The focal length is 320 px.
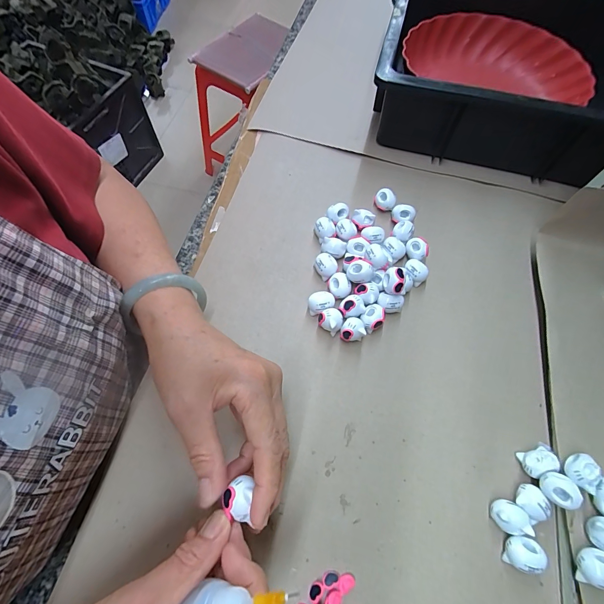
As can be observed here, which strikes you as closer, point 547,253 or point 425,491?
point 425,491

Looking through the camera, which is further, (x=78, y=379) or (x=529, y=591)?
(x=529, y=591)

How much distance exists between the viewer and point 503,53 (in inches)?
20.52

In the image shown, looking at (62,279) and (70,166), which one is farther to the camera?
(70,166)

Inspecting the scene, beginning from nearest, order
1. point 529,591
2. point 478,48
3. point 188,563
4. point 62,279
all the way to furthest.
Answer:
point 188,563 → point 62,279 → point 529,591 → point 478,48

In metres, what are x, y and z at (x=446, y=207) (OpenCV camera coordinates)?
(0.177, -0.115, 0.397)

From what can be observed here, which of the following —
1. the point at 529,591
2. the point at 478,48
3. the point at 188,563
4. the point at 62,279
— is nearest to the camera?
the point at 188,563

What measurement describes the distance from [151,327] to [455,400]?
0.876 ft

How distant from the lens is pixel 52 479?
189 millimetres

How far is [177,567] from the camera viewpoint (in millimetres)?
165

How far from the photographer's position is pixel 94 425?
21.6cm

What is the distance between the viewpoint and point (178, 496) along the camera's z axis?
0.814 feet

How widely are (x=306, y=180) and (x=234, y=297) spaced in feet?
0.587

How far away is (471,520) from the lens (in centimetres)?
25.5

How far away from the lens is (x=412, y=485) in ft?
0.861

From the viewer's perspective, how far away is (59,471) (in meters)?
0.193

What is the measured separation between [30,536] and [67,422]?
63 mm

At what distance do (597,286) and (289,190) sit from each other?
350 mm

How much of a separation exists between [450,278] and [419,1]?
553 millimetres

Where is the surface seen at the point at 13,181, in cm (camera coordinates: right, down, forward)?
(-16.9, -7.1, 19.0)

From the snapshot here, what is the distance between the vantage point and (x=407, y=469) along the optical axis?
26.7cm

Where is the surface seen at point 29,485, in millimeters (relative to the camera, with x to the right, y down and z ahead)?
(-148, 100, 176)

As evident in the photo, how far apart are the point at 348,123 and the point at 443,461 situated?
136.6cm
